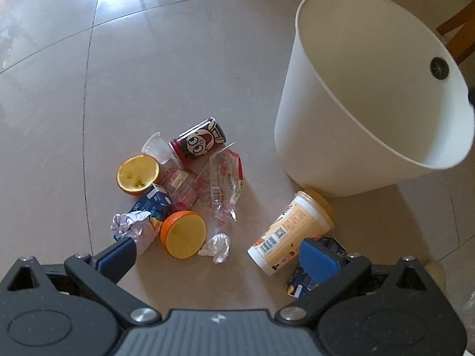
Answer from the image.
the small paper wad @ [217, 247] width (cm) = 4
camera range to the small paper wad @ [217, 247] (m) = 0.38
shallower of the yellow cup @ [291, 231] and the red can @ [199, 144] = yellow cup
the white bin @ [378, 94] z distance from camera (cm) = 36
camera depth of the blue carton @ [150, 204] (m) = 0.38
